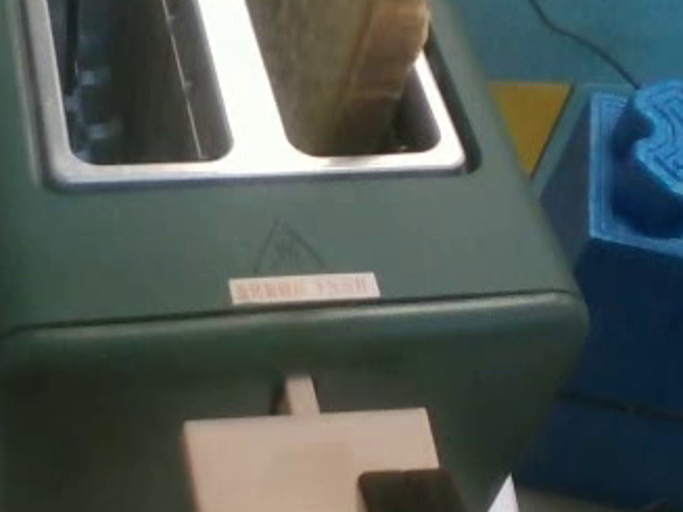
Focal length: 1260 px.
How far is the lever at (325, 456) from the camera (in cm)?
25.5
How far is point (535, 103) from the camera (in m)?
1.153
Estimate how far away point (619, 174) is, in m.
0.862
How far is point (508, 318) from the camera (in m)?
0.259
